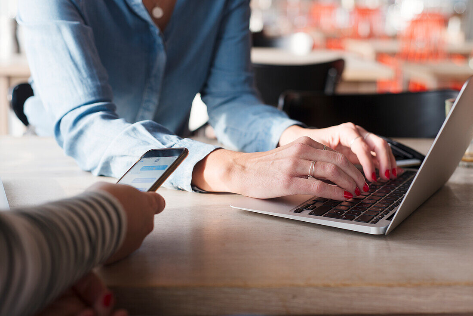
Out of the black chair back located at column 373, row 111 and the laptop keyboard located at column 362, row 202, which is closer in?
laptop keyboard
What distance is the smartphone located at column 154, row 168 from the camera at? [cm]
79.6
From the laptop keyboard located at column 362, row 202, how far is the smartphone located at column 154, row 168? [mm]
260
